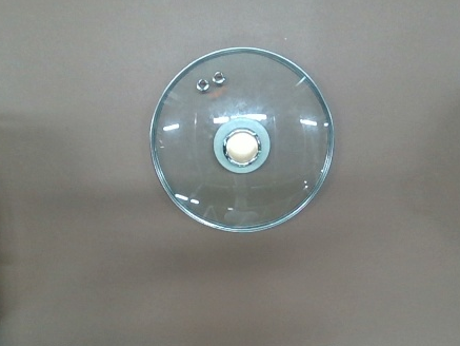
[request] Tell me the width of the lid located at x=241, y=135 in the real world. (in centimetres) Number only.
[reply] 24.0
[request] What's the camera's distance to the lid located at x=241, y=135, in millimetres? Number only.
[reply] 519
